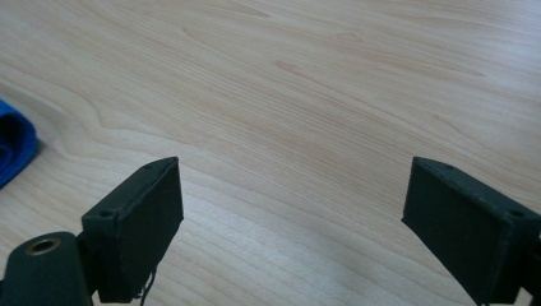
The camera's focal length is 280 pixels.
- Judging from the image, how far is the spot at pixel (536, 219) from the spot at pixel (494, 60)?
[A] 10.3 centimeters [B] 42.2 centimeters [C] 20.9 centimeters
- [C]
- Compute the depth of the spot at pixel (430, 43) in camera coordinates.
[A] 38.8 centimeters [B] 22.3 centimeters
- [B]
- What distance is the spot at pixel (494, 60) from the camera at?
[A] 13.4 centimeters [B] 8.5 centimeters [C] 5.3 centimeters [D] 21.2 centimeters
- [D]
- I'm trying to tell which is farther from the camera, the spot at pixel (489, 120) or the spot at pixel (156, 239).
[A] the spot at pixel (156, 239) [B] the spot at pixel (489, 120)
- [B]
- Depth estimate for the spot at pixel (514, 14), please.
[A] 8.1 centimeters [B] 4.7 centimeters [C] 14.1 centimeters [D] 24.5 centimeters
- [D]
